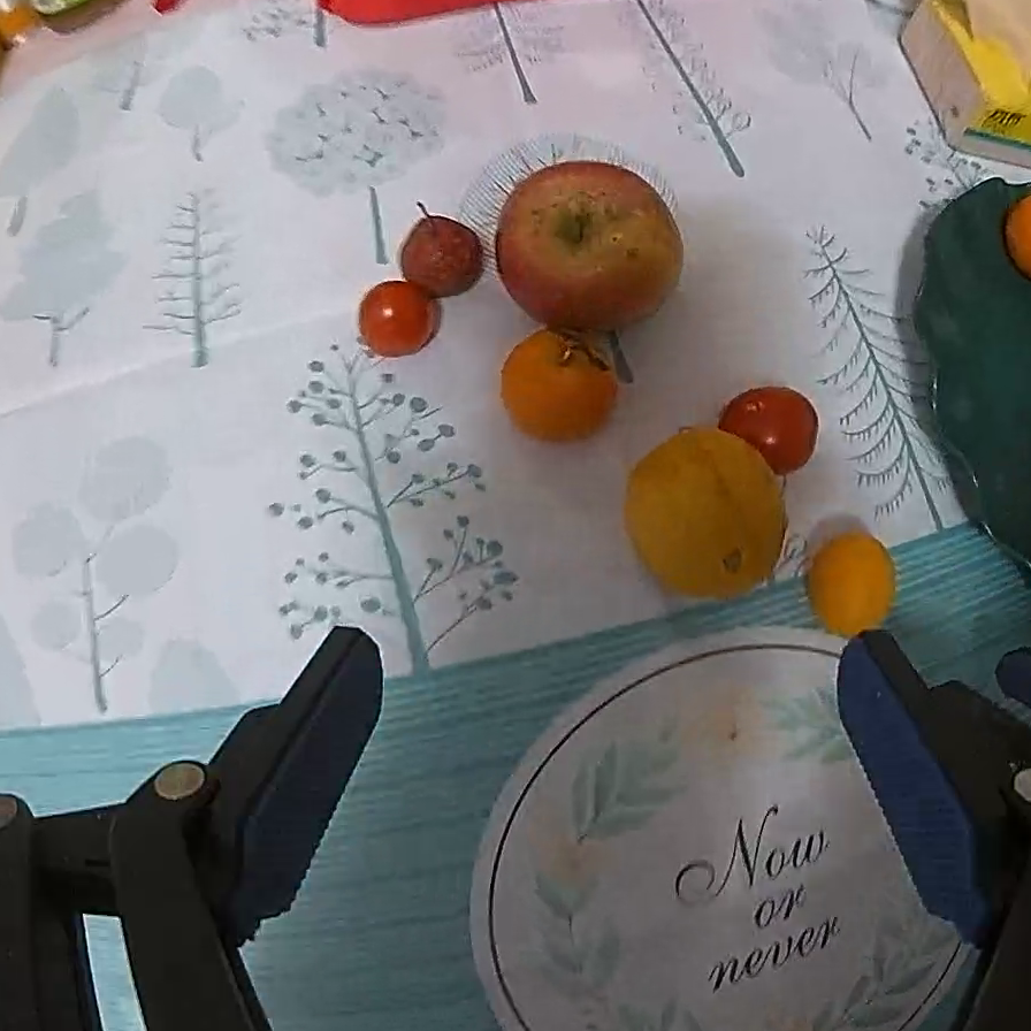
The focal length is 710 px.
If a flashlight at the reddish round fruit at (774, 419) were aimed straight at the apple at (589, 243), which way across the photo would its beam point, right or left? -> left
With x set to the apple's center column, would img[:, x:] contain the reddish round fruit at (774, 419)'s center? -> yes
